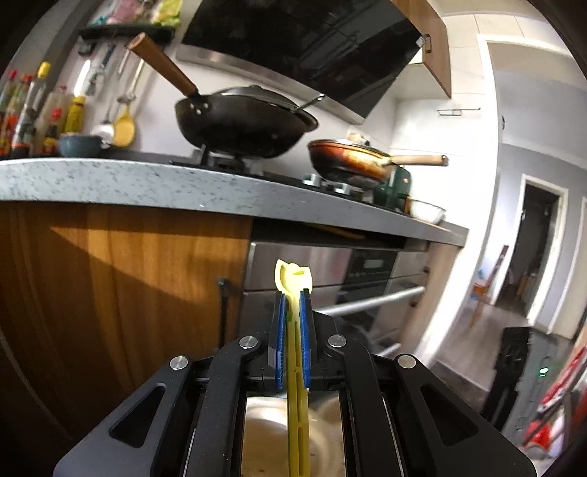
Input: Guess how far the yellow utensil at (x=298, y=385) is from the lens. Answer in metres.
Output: approximately 0.077 metres
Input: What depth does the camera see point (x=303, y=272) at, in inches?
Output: approximately 5.4 inches
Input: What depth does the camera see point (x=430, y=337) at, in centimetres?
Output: approximately 96.5 centimetres
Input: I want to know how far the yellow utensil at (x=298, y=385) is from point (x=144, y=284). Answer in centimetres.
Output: approximately 25.1 centimetres
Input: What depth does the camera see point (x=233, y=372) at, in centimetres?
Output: approximately 6.3 centimetres
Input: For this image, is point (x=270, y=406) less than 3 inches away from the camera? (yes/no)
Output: no
